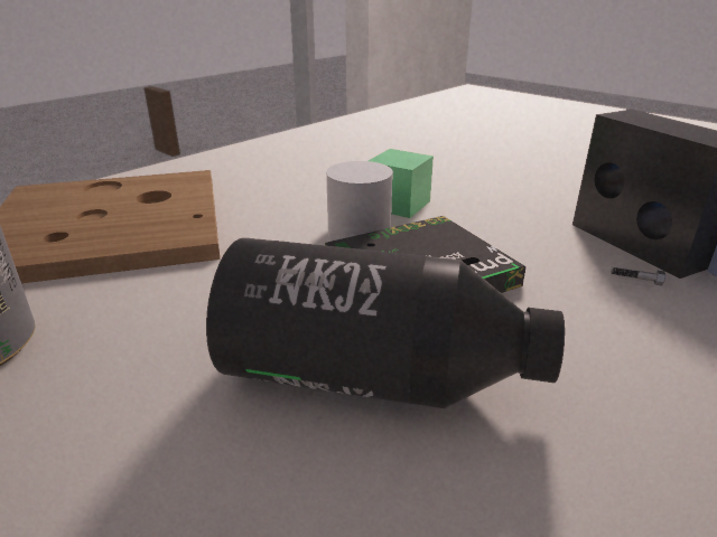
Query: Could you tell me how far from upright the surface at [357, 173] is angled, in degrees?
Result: 90
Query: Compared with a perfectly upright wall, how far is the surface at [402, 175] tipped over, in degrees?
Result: 1
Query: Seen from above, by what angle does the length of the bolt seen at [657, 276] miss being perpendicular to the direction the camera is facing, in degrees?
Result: 20
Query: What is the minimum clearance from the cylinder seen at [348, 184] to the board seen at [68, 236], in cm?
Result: 7.6
